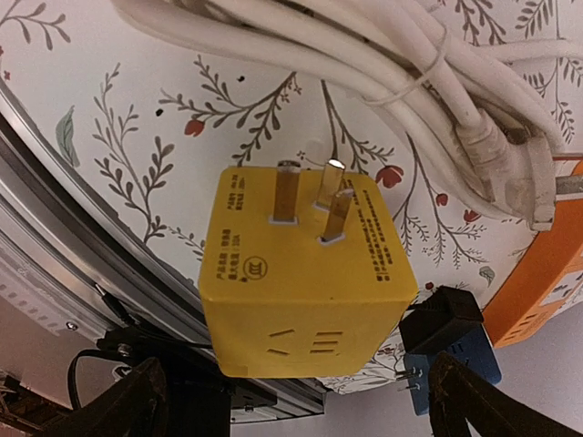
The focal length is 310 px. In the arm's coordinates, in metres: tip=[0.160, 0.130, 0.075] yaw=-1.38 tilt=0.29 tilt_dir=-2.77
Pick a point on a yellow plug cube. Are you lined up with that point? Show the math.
Yellow plug cube: at (301, 305)
Going straight down, the gripper lands at: (295, 360)
Error right in the picture ≈ 0.002 m
Error up in the picture ≈ 0.035 m
Picture right, in the arm's axes = (cos(yaw), sin(yaw)) = (cos(-1.38), sin(-1.38)) = (0.190, -0.982)
Picture up, in the arm's axes = (-sin(yaw), cos(yaw)) = (0.982, 0.190)
Move = error right × picture right + error up × picture up = 0.002 × (0.190, -0.982) + 0.035 × (0.982, 0.190) = (0.035, 0.005) m
Goal = tip + move = (0.160, 0.130) + (0.035, 0.005) = (0.195, 0.135) m
Length of the move = √(0.035² + 0.005²) = 0.035 m
Lined up (within 0.02 m)? 0.035 ≥ 0.02, so no
